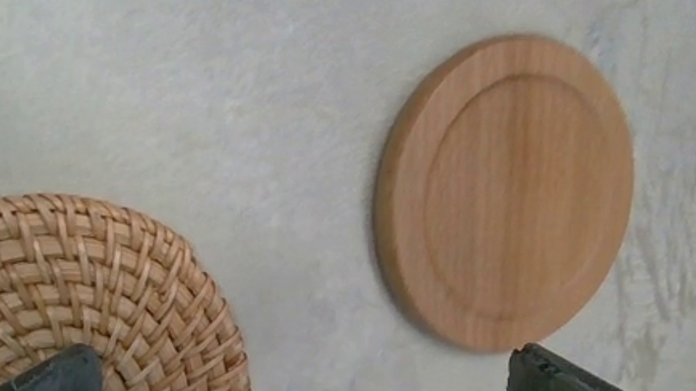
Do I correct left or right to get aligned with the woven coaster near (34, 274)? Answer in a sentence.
To grasp the woven coaster near (34, 274), the jaws have to slide left.
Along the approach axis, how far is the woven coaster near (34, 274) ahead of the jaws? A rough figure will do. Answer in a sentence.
The forward offset of the woven coaster near (34, 274) from the gripper's fingertips along the tool axis is 1 cm.
